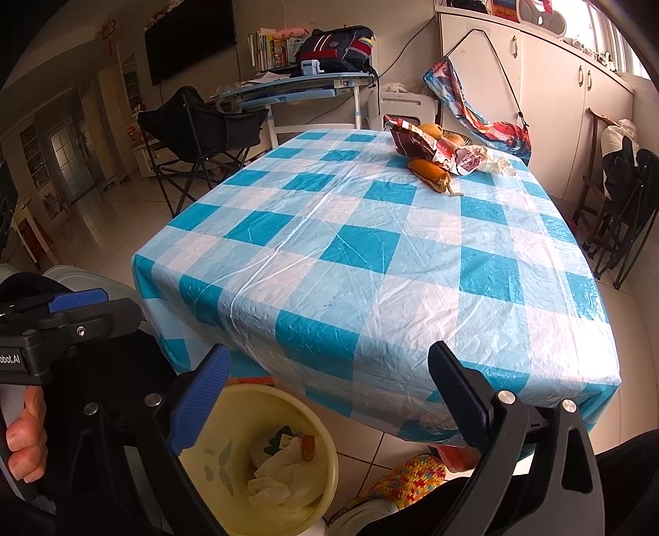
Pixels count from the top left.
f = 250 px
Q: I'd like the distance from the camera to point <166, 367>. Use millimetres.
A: ~320 mm
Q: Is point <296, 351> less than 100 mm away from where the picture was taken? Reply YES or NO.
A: NO
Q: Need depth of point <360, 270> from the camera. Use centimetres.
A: ~18.7 cm
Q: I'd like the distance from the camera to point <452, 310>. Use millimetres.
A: ~151 mm
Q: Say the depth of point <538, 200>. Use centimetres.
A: ~25.2 cm
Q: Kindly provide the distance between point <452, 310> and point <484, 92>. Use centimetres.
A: ~127.4 cm
